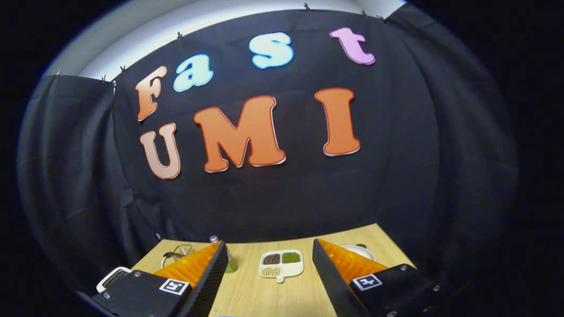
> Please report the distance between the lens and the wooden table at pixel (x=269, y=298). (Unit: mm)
I'd estimate 339 mm.
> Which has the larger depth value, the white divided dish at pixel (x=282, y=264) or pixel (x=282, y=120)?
Pixel (x=282, y=120) is deeper.
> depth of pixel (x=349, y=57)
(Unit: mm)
Around 562 mm.
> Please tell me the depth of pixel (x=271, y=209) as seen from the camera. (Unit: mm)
Pixel (x=271, y=209) sits about 696 mm away.
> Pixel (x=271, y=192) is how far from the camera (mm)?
681 mm from the camera.
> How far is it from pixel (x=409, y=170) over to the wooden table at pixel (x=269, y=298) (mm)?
roughly 743 mm
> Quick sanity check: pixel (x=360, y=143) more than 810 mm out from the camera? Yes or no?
no
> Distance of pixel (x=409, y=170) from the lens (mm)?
588 mm or so.
